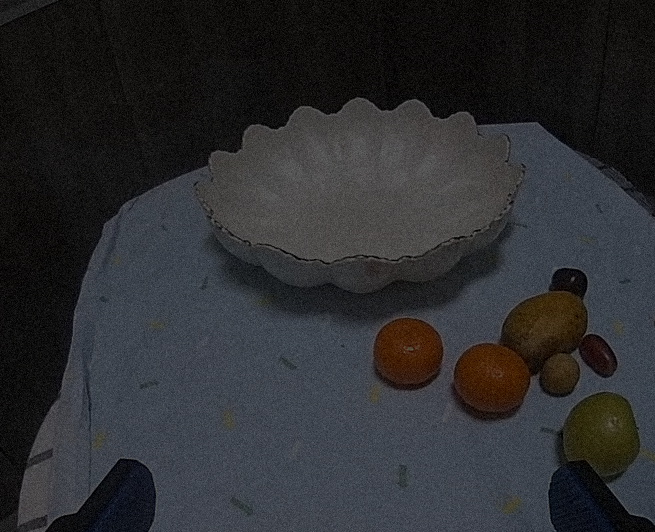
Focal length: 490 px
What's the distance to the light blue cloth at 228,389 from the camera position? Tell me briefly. I'd say 12.8 inches.
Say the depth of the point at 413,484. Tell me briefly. Approximately 10.1 inches.
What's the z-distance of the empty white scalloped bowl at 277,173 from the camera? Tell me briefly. That's 19.9 inches.
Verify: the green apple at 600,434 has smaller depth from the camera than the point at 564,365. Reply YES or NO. YES.
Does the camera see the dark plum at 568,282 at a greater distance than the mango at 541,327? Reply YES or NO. YES.
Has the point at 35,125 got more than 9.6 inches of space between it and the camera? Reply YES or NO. YES.
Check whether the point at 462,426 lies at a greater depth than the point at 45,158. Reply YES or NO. NO.
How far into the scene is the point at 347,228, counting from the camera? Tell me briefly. It's about 17.8 inches away.
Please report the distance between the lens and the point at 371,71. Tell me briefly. The camera is 31.3 inches from the point at 371,71.
